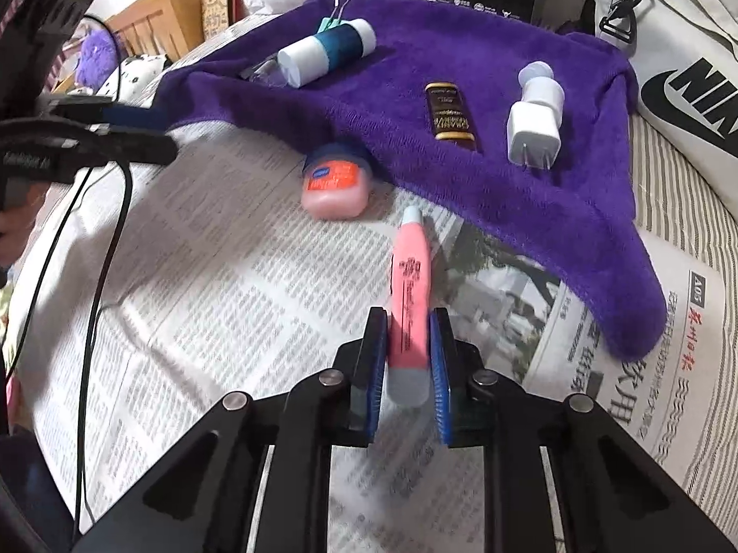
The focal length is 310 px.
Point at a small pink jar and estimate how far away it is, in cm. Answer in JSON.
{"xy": [336, 188], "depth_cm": 14.0}
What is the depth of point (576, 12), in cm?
29.6
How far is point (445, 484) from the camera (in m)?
0.090
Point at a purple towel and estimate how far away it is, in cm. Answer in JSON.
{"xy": [452, 60], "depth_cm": 23.4}
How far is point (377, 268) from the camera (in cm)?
14.2
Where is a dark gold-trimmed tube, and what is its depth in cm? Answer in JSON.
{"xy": [449, 118], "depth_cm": 17.4}
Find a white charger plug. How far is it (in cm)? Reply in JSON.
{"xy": [533, 127], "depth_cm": 14.9}
